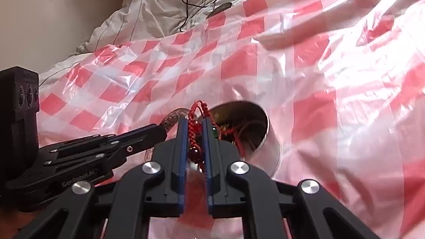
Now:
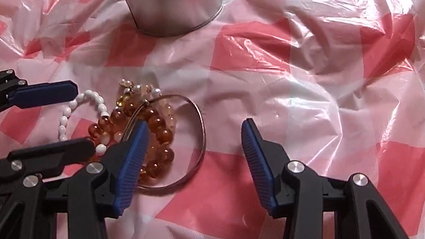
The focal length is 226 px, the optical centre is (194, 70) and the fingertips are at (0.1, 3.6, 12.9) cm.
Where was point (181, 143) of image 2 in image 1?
out of view
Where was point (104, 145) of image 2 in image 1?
out of view
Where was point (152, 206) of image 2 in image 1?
out of view
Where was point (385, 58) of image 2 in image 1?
[424, 205]
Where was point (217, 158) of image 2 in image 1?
out of view
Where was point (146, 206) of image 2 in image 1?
out of view
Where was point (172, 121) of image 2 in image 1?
out of view
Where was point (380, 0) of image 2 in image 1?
out of view
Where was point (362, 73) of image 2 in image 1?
[400, 225]
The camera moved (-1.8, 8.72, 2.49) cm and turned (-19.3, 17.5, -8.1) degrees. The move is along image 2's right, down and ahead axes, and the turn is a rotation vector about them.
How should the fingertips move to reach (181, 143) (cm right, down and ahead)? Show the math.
Match in image 1: out of view, so can't triangulate
Depth by eye ≈ 14.0 cm
Right of the camera ≈ -0.9 cm
Down from the camera ≈ 4.7 cm
Offset = (right, down, depth) − fingertips = (-0.9, 4.7, 14.0) − (0.1, 3.6, 12.9) = (-1.0, 1.1, 1.1) cm
Between the fingers? maybe
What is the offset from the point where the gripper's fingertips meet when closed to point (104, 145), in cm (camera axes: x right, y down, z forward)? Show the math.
Match in image 1: out of view, so can't triangulate
Depth by eye ≈ 15.7 cm
Right of the camera ≈ -7.0 cm
Down from the camera ≈ 5.9 cm
Offset = (right, down, depth) − fingertips = (-7.0, 5.9, 15.7) − (0.1, 3.6, 12.9) = (-7.1, 2.3, 2.8) cm
Between the fingers? no
